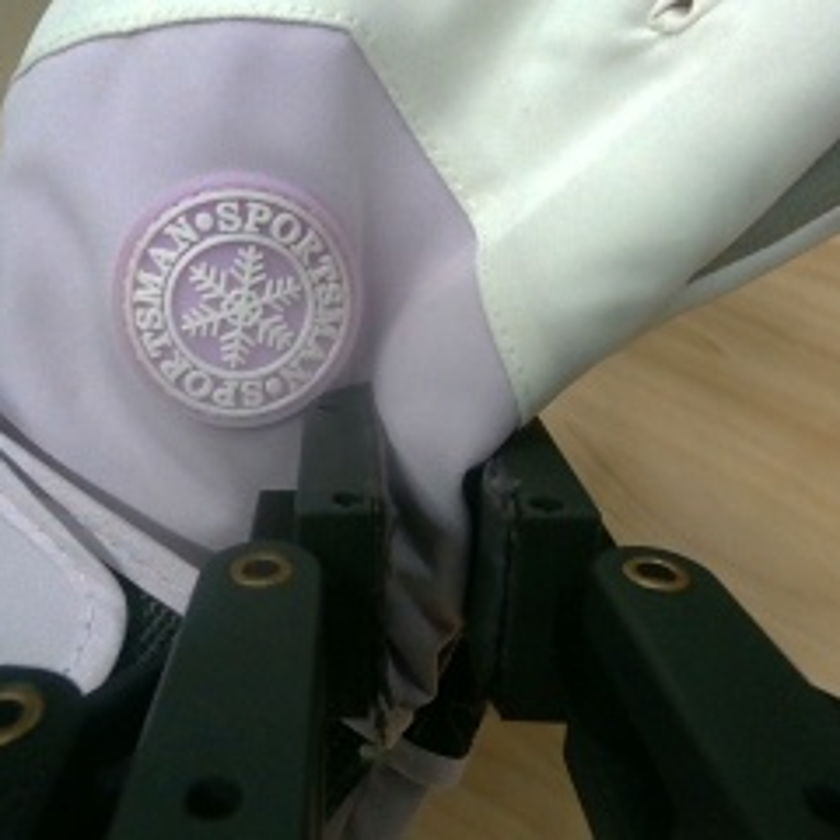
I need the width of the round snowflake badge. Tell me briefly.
About 2.6 centimeters.
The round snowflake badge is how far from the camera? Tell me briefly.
8.7 centimeters or so.
